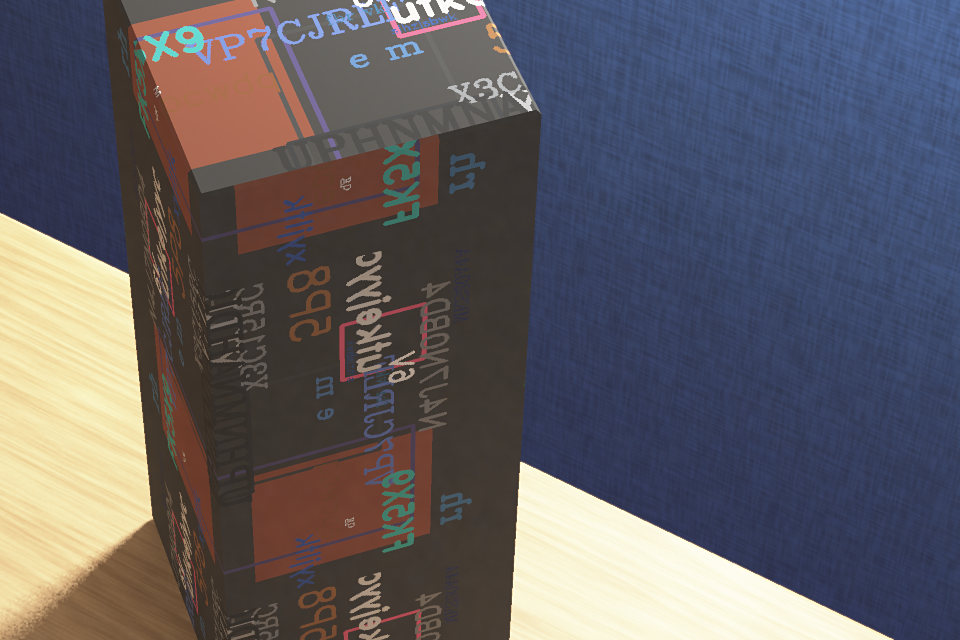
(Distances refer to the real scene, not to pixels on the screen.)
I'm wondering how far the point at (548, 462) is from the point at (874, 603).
0.167 m.

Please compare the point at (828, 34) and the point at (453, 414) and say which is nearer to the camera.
The point at (453, 414).

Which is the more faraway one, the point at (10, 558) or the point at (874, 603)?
The point at (874, 603).

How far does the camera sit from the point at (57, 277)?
0.836 m.

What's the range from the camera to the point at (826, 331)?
1.241 m.

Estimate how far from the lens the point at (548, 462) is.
1.411 m.

